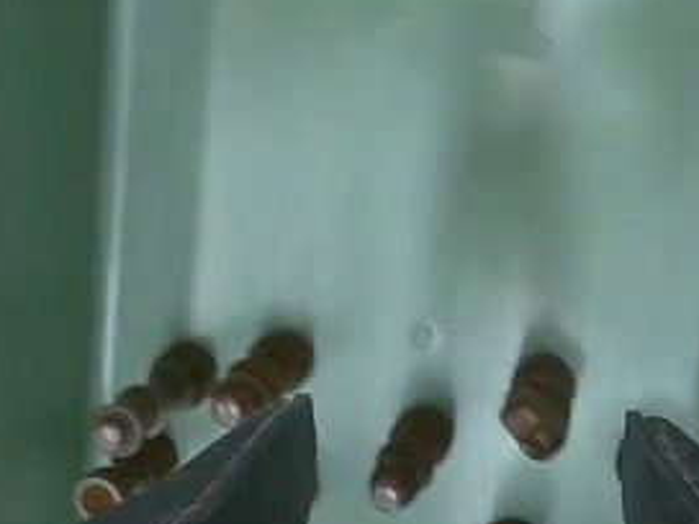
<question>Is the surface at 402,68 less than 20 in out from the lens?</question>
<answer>Yep</answer>
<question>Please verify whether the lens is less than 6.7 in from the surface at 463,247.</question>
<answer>Nope</answer>
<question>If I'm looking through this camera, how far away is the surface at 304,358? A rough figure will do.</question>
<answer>Approx. 10 in</answer>
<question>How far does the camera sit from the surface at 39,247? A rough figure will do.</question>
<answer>Approx. 10 in</answer>
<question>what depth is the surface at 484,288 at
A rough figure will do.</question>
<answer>Approx. 10 in</answer>
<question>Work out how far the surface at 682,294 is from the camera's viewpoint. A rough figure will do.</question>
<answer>Approx. 10 in</answer>
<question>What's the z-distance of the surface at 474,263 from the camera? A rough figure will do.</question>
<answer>Approx. 10 in</answer>
